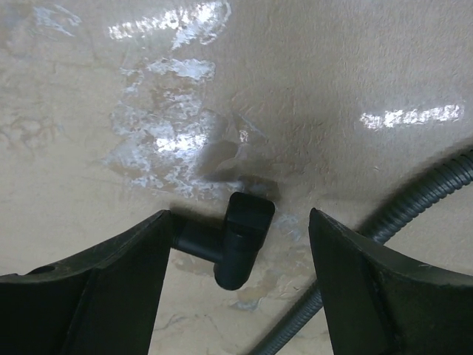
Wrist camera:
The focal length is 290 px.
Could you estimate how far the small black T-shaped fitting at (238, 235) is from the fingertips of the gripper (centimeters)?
Close to 1.0 cm.
